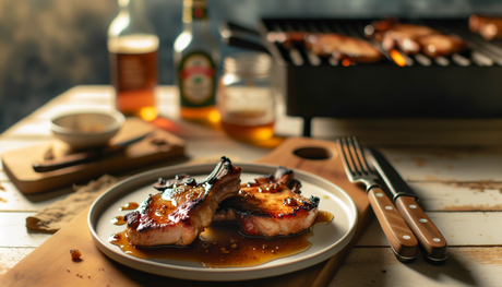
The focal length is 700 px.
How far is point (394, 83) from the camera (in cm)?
93.5
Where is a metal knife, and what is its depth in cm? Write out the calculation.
Location: (84, 156)
Endpoints: (34, 169), (148, 133)
Span in the image = √((148 - 34)² + (169 - 133)²) = 120 px
True span ≈ 14.7 cm
Distance from the camera = focal length × true span / span in the image = 700 × 14.7 / 120 = 85.8 cm
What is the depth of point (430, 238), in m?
0.643
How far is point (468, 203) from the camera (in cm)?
80.5
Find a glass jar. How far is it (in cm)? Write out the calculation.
Location: (247, 97)
Endpoints: (244, 52), (249, 141)
Span in the image = √((249 - 244)² + (141 - 52)²) = 89 px
True span ≈ 13.0 cm
Distance from the camera = focal length × true span / span in the image = 700 × 13.0 / 89 = 102.2 cm
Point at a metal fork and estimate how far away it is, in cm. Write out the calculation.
Location: (378, 200)
Endpoints: (342, 138), (413, 260)
Span in the image = √((413 - 342)² + (260 - 138)²) = 141 px
True span ≈ 14.0 cm
Distance from the camera = focal length × true span / span in the image = 700 × 14.0 / 141 = 69.5 cm
